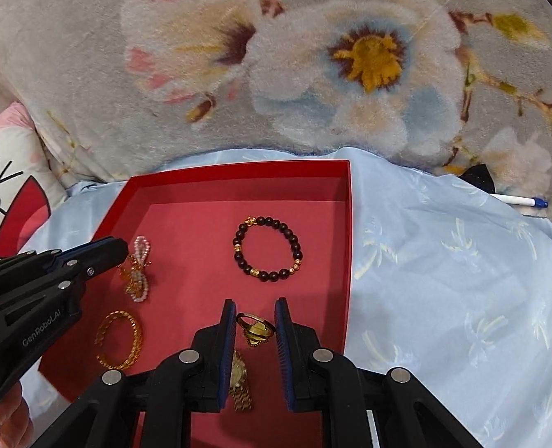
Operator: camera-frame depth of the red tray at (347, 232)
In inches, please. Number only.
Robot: 6.7
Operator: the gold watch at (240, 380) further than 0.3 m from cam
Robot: no
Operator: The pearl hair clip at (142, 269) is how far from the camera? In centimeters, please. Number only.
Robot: 22.4
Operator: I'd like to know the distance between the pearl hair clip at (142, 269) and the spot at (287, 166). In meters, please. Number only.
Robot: 0.170
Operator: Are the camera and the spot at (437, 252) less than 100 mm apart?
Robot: no
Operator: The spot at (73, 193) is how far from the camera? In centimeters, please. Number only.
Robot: 42.2
